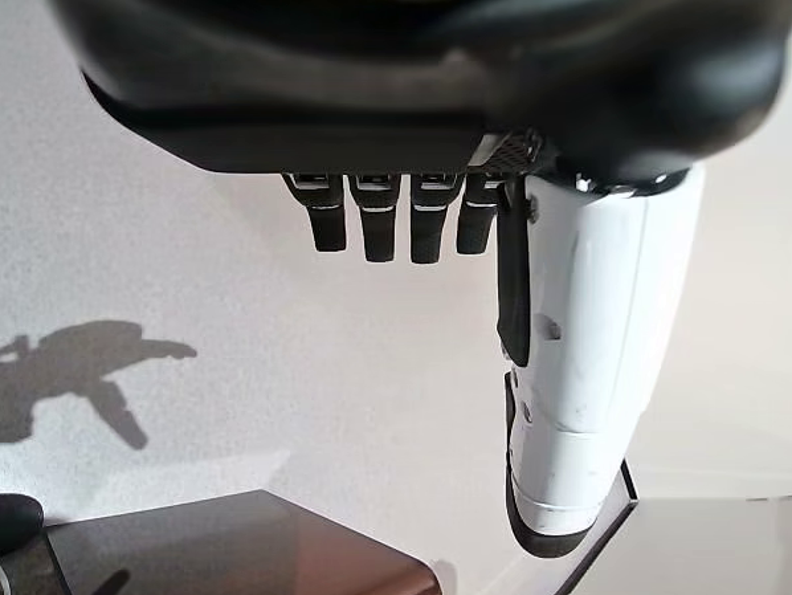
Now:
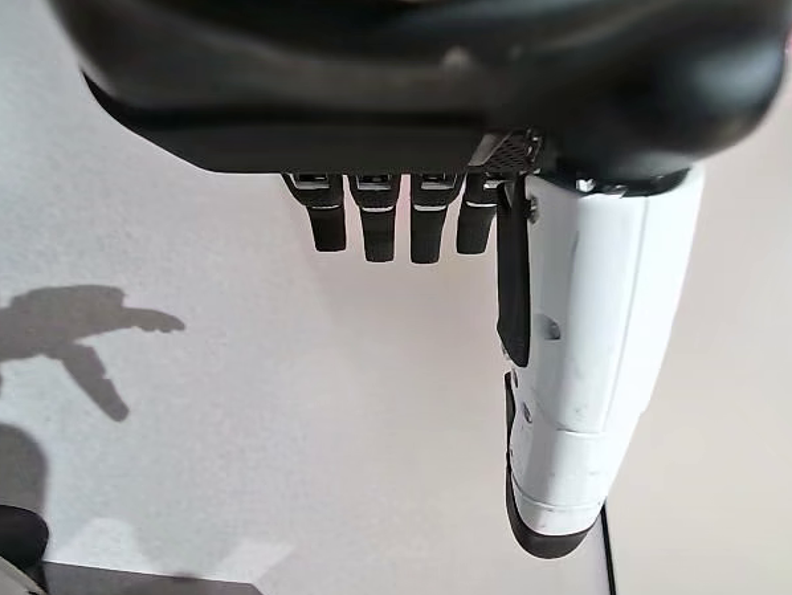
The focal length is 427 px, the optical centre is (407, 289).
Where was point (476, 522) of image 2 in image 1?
[465, 386]
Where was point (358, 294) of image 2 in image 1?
[286, 210]
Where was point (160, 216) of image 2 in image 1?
[33, 181]
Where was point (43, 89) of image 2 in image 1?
out of view
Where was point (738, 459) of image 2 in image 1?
[694, 264]
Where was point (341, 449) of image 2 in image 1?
[314, 358]
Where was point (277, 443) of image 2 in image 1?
[246, 368]
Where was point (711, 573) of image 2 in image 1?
[686, 369]
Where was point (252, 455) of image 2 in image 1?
[224, 385]
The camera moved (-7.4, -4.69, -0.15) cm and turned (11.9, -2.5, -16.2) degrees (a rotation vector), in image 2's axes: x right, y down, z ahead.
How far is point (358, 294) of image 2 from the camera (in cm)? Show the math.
In image 1: (286, 210)
Lens distortion: small
Corrected for the turn = (286, 210) rotated by (-11.9, 2.5, 16.2) degrees = (322, 272)
Shift in x = 322 − 358 = -36 px
Pixels from centre = 322 − 407 = -85 px
Depth = (focal length × move right − pixels from centre × move ahead) ÷ shift = (427 × (-7.4) − (-85) × (-0.15)) ÷ (-36) = (-3159.8 − 12.75) ÷ (-36) = -3172.55 ÷ (-36) = 88.1 cm
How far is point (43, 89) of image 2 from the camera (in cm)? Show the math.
In image 1: out of view, so can't triangulate
Depth by eye ≈ 56.6 cm
